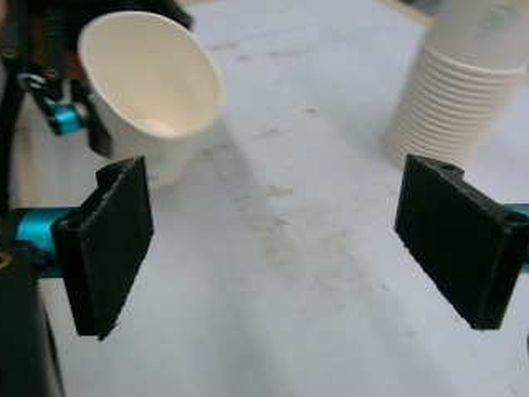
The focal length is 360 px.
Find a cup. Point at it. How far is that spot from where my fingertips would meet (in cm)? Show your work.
Where the fingertips would meet: at (273, 225), depth ≈ 11.2 cm
Cup: at (152, 71), depth ≈ 21.5 cm
Ahead = object depth - fingertip depth = 21.5 - 11.2 = 10.3 cm
Right of the fingertips ≈ -6.4 cm
Down from the fingertips ≈ -8.5 cm
Total distance = √(ahead² + right² + down²) = √(10.3² + (-6.4)² + (-8.5)²) = 14.8 cm
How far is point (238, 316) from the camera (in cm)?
22.0
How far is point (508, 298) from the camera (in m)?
0.078
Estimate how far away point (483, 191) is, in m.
0.289
